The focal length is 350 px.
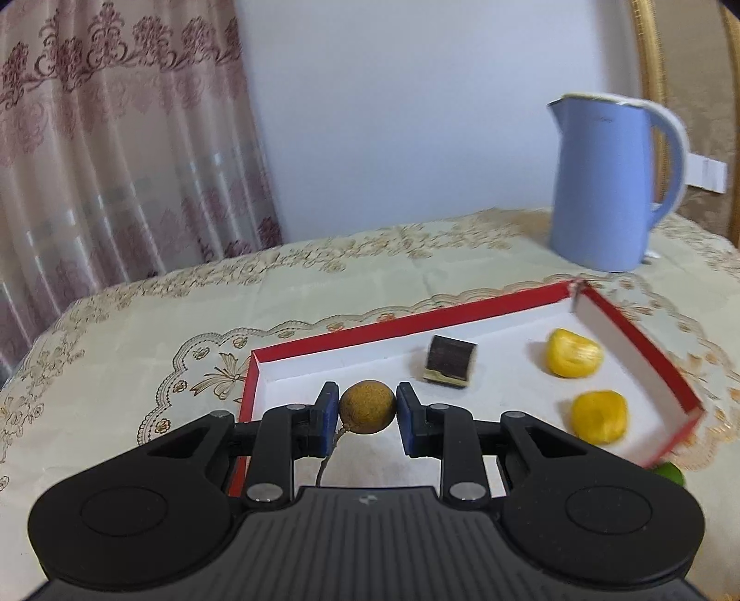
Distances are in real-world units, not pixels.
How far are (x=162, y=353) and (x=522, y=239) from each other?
0.517 meters

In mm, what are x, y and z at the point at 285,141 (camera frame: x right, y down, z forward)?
(-295, -594, 1114)

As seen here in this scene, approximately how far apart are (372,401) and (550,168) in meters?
1.192

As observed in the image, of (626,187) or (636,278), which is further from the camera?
(636,278)

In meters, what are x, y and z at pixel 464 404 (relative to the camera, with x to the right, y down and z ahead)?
(0.072, 0.072, 0.243)

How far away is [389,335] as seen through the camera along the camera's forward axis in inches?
11.53

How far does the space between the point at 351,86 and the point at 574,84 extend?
70.6cm

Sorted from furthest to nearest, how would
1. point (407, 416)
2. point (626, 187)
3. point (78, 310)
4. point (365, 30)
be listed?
point (365, 30) → point (78, 310) → point (626, 187) → point (407, 416)

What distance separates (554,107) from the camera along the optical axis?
1.196ft

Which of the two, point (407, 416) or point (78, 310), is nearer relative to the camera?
point (407, 416)

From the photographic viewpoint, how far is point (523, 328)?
0.302m

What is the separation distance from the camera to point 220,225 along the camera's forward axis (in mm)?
1097

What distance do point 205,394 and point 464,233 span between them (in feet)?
1.416

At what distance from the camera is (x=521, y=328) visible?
302 mm

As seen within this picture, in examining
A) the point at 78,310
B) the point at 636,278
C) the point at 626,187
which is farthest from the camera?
the point at 78,310

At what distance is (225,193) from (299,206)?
28.9cm

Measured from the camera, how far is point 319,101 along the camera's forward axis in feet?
3.326

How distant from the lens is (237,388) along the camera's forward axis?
0.291 metres

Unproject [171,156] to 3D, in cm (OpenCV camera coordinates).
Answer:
(-57.6, -44.3, 82.8)

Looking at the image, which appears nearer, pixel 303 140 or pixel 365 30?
pixel 365 30

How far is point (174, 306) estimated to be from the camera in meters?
0.443

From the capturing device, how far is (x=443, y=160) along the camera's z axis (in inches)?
41.63

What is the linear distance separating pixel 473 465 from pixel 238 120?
1311 millimetres
